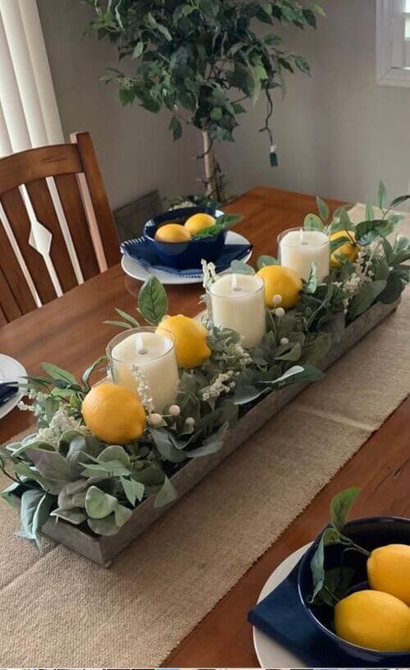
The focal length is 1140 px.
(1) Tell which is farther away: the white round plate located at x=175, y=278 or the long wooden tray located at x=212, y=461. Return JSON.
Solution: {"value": "white round plate"}
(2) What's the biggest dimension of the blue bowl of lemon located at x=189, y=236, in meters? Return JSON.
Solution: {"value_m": 0.15}
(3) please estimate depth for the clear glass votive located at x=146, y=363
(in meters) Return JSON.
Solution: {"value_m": 1.38}
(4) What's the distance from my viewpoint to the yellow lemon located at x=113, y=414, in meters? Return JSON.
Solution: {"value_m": 1.33}
